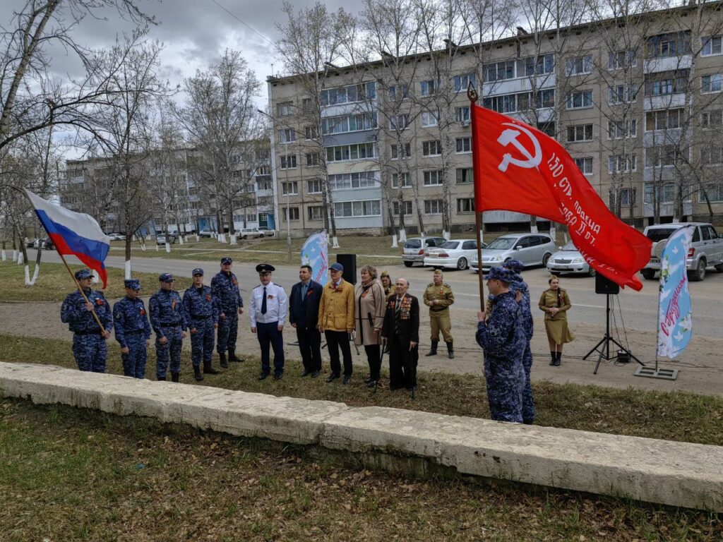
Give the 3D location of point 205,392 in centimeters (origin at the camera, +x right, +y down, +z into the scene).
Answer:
(-161, 125, 547)

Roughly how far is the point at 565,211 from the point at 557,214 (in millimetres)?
137

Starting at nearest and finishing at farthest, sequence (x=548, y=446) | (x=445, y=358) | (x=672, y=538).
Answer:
(x=672, y=538), (x=548, y=446), (x=445, y=358)

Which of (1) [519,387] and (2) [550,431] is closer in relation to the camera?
(2) [550,431]

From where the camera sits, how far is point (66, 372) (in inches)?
255

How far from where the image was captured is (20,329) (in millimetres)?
13438

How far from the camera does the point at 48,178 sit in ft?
81.3

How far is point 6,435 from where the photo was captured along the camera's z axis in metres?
5.40

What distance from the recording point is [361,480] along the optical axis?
4.16 metres

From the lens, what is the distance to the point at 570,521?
134 inches

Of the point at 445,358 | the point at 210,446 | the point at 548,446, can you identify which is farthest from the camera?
the point at 445,358

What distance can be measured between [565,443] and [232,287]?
6.81 m

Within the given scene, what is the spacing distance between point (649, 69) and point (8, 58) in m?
35.3

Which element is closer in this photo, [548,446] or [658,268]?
[548,446]

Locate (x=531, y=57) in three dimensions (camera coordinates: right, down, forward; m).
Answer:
(13.04, -16.40, 40.72)

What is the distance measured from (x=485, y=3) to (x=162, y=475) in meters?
33.4

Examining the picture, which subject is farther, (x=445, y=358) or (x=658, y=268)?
(x=658, y=268)

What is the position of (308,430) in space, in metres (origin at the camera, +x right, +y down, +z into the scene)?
(-0.45, 1.35, 4.46)

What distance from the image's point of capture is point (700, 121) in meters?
36.4

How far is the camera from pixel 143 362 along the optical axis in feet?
26.3

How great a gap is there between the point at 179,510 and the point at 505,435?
249cm

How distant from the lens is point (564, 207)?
5.61 m

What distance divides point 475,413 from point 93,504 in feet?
13.1
